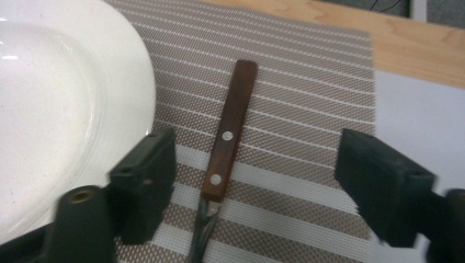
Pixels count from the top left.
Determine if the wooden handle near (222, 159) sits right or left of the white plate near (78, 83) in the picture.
right

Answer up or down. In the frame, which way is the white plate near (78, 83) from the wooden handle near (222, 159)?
up

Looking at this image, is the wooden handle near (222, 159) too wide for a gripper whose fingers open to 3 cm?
no

